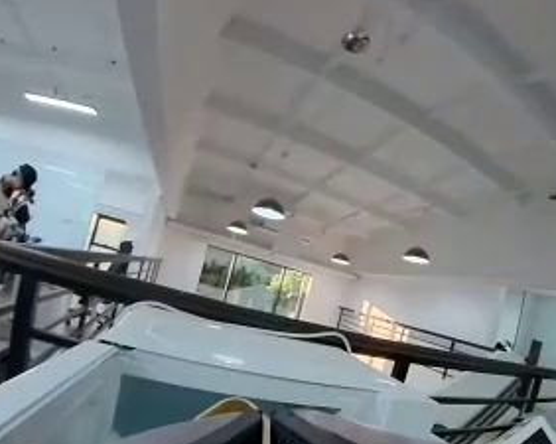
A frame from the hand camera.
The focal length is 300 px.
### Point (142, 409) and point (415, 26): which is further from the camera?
point (415, 26)

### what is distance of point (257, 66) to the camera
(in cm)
377 cm

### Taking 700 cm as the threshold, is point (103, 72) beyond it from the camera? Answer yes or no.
no

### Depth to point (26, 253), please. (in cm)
76 cm

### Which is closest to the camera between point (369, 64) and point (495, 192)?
point (369, 64)

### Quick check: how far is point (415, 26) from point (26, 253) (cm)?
331 cm

